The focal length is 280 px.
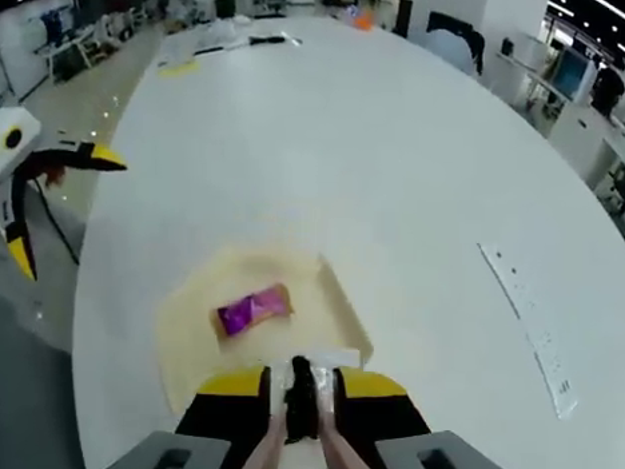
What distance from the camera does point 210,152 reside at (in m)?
0.462

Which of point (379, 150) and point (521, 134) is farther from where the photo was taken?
point (521, 134)

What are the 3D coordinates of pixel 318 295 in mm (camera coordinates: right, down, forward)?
(7, 67, 305)

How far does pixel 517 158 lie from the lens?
53.9cm

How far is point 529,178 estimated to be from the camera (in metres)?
0.498

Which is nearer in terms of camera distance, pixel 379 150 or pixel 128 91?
pixel 379 150

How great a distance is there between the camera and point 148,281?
31.0 centimetres

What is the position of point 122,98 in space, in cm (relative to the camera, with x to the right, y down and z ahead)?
(-227.4, -167.9, 256.4)

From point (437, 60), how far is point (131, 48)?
5690 mm

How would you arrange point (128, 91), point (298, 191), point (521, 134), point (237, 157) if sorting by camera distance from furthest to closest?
1. point (128, 91)
2. point (521, 134)
3. point (237, 157)
4. point (298, 191)

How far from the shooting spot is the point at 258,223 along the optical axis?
371mm

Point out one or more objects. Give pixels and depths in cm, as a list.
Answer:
- purple wrapped sweet (253, 311): 27.5 cm
- beige hexagonal tray (183, 357): 25.3 cm
- long white strip (533, 325): 29.3 cm

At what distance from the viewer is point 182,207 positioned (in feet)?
1.258

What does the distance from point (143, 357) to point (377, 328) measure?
264mm

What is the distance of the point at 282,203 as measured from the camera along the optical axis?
395 mm

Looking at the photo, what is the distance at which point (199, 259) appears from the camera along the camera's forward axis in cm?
33.4

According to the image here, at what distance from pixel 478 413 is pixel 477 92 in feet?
3.153

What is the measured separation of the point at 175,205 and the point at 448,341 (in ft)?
1.348
